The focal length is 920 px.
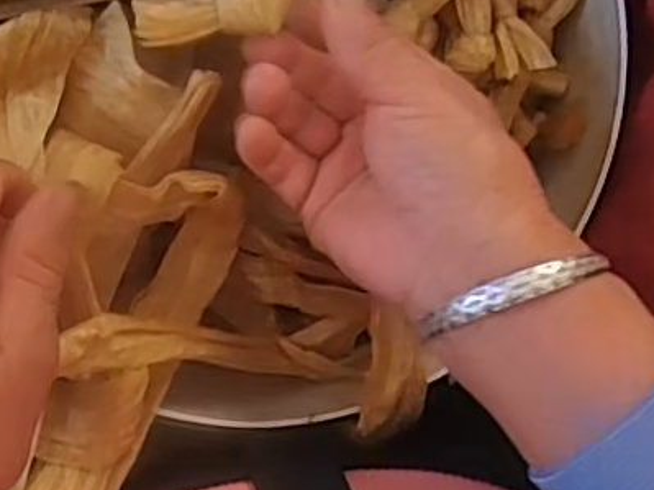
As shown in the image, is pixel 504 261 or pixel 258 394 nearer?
pixel 504 261

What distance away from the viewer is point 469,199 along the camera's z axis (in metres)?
0.294

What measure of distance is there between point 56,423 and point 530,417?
0.566 ft

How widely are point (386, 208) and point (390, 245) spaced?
0.48 inches

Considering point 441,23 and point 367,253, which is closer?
point 367,253

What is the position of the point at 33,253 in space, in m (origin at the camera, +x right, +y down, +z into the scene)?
(-0.089, 0.003, 0.270)

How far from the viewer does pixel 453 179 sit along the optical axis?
0.295 meters

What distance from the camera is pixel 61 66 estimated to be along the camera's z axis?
344 mm

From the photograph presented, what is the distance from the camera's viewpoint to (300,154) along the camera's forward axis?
1.111 feet

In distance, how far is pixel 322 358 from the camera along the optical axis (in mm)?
400

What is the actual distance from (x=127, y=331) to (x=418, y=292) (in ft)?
0.352

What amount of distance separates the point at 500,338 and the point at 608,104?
5.88 inches

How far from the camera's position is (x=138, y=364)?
33.4 centimetres

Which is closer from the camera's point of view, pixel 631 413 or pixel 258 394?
pixel 631 413

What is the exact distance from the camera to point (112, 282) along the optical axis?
1.174 feet

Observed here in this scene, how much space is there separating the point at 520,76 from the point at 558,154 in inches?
1.78

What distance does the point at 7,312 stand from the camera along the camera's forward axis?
0.862ft

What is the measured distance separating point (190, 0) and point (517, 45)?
14.8 cm

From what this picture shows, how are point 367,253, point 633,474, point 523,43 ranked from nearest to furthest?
point 633,474
point 367,253
point 523,43

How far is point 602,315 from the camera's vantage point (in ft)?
0.960

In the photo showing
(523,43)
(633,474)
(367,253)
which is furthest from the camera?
(523,43)

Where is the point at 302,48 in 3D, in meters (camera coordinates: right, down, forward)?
(-0.009, -0.075, 0.346)

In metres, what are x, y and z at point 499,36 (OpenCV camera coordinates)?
(0.073, -0.089, 0.398)
